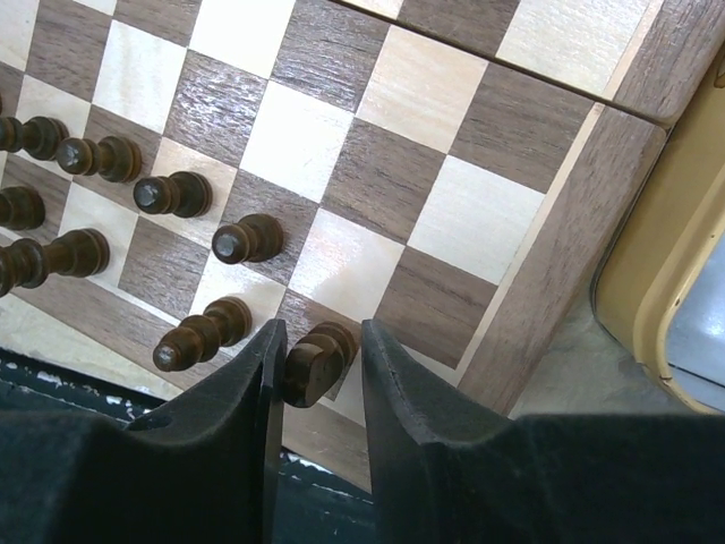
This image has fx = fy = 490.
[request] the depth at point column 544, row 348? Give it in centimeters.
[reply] about 15.3 cm
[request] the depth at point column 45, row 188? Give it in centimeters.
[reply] about 17.8 cm
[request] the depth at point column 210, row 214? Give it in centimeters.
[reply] about 16.7 cm
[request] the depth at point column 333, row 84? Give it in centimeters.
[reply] about 15.2 cm
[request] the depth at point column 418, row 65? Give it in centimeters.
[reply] about 14.7 cm
